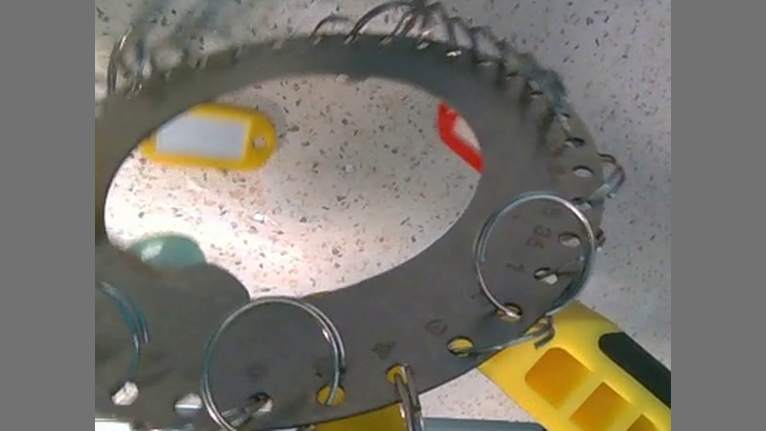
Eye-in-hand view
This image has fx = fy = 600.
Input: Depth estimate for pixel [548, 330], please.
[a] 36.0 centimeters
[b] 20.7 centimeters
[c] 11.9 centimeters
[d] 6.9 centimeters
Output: [c]
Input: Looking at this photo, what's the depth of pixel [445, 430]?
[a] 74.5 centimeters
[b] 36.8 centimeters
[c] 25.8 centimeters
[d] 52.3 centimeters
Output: [b]
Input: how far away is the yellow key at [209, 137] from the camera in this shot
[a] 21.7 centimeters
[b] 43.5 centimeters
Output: [a]
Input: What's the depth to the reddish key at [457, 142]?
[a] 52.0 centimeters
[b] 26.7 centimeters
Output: [b]
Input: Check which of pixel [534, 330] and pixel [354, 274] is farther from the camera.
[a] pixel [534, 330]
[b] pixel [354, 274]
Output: [b]
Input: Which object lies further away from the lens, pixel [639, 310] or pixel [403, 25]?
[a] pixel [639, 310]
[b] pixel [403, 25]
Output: [a]
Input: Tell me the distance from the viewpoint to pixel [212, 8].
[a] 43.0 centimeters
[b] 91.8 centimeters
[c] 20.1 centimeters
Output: [c]
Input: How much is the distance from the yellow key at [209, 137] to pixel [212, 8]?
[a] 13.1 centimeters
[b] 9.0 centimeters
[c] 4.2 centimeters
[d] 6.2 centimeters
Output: [c]
